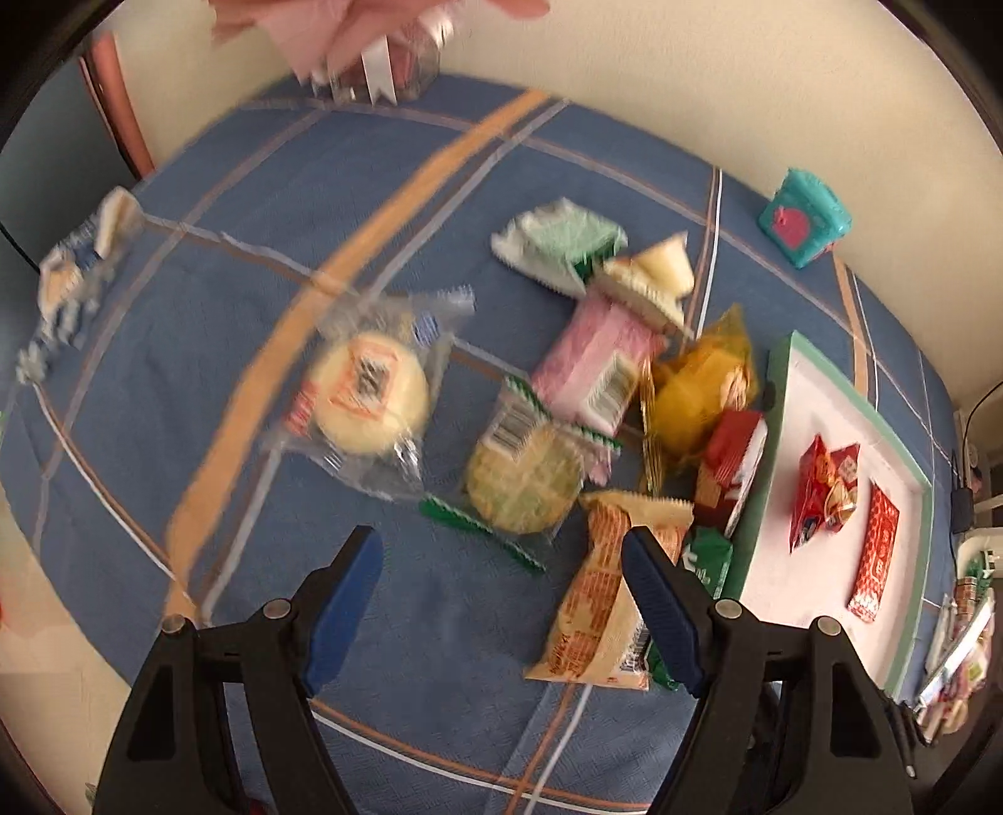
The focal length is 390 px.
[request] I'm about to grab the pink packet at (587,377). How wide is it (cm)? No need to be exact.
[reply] I'd estimate 5 cm.
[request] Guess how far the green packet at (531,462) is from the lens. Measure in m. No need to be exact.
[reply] Roughly 0.18 m from the viewpoint.
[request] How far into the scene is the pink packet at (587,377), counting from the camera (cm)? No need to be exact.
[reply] 19 cm, roughly.
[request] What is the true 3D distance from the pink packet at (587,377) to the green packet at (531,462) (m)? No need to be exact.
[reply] About 0.05 m.
